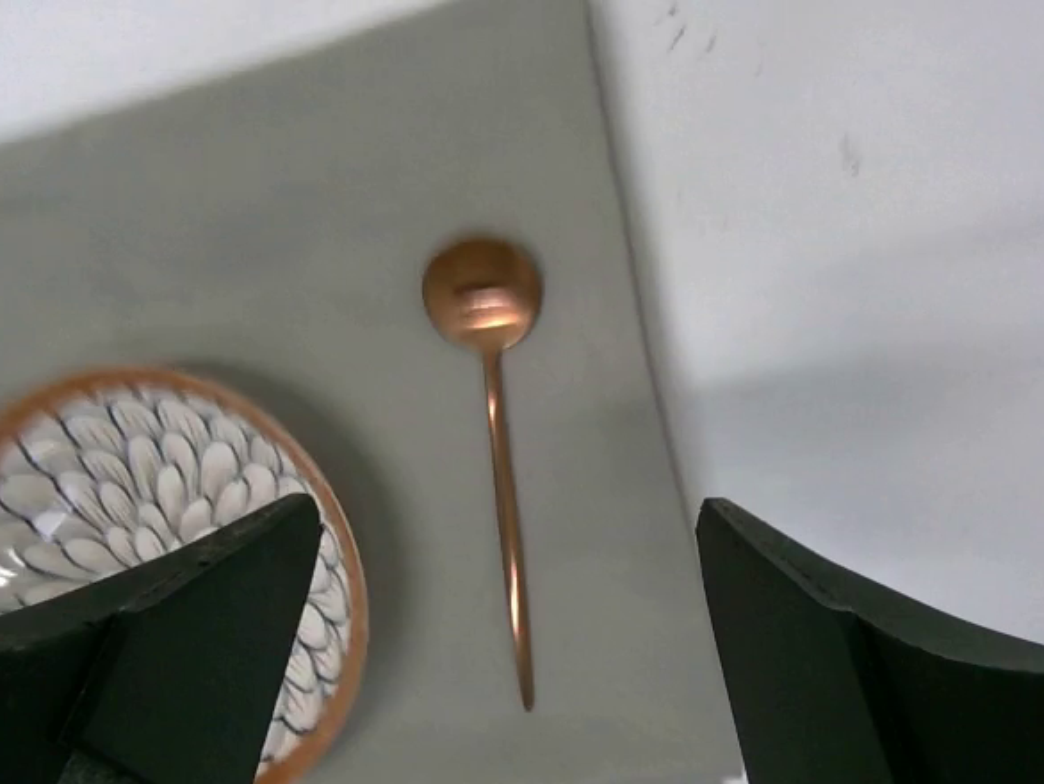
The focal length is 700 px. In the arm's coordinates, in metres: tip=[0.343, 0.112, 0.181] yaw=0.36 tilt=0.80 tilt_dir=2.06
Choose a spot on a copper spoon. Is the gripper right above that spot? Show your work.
Copper spoon: at (483, 284)
Where the gripper would land: (572, 437)
Offset right in the picture ≈ -0.035 m
Offset up in the picture ≈ 0.064 m
Picture right, in the arm's axes = (cos(yaw), sin(yaw)) = (cos(0.36), sin(0.36)) = (0.936, 0.352)
Picture up, in the arm's axes = (-sin(yaw), cos(yaw)) = (-0.352, 0.936)
Move = offset right × picture right + offset up × picture up = -0.035 × (0.936, 0.352) + 0.064 × (-0.352, 0.936) = (-0.055, 0.048) m
Target = tip + move = (0.343, 0.112) + (-0.055, 0.048) = (0.288, 0.160) m
Length of the move = √((-0.055)² + 0.048²) = 0.073 m
Lined up (within 0.02 m)? 0.073 ≥ 0.02, so no
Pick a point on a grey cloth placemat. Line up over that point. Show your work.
Grey cloth placemat: at (237, 230)
Where the gripper would land: (572, 437)
Offset right in the picture ≈ -0.152 m
Offset up in the picture ≈ 0.093 m
Picture right, in the arm's axes = (cos(yaw), sin(yaw)) = (cos(0.36), sin(0.36)) = (0.936, 0.352)
Picture up, in the arm's axes = (-sin(yaw), cos(yaw)) = (-0.352, 0.936)
Move = offset right × picture right + offset up × picture up = -0.152 × (0.936, 0.352) + 0.093 × (-0.352, 0.936) = (-0.175, 0.034) m
Target = tip + move = (0.343, 0.112) + (-0.175, 0.034) = (0.168, 0.146) m
Length of the move = √((-0.175)² + 0.034²) = 0.178 m
Lined up already (within 0.02 m)? 0.178 ≥ 0.02, so no
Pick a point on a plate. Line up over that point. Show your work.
Plate: at (114, 464)
Where the gripper would land: (572, 437)
Offset right in the picture ≈ -0.212 m
Offset up in the picture ≈ -0.013 m
Picture right, in the arm's axes = (cos(yaw), sin(yaw)) = (cos(0.36), sin(0.36)) = (0.936, 0.352)
Picture up, in the arm's axes = (-sin(yaw), cos(yaw)) = (-0.352, 0.936)
Move = offset right × picture right + offset up × picture up = -0.212 × (0.936, 0.352) + (-0.013) × (-0.352, 0.936) = (-0.194, -0.087) m
Target = tip + move = (0.343, 0.112) + (-0.194, -0.087) = (0.149, 0.025) m
Length of the move = √((-0.194)² + (-0.087)²) = 0.213 m
Lined up already (within 0.02 m)? 0.213 ≥ 0.02, so no
